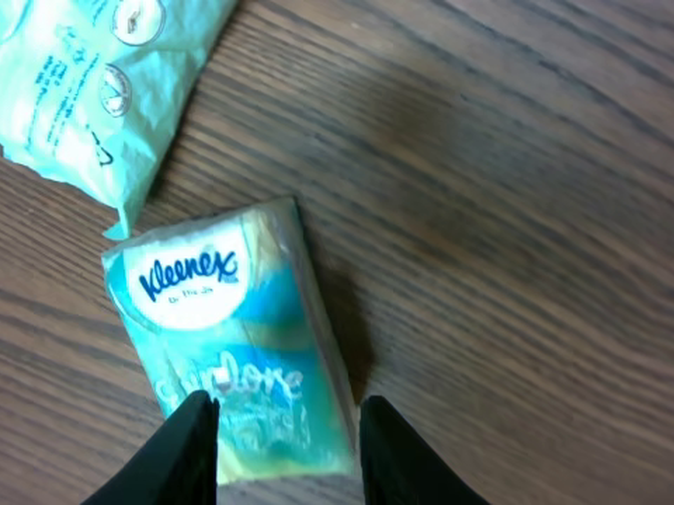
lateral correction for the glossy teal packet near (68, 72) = left
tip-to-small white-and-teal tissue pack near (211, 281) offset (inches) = 0.9 left; 0.7 up; 1.1 forward
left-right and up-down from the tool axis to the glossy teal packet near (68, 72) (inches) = 2.3 left; 2.6 up
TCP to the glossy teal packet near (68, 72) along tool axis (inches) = 1.9
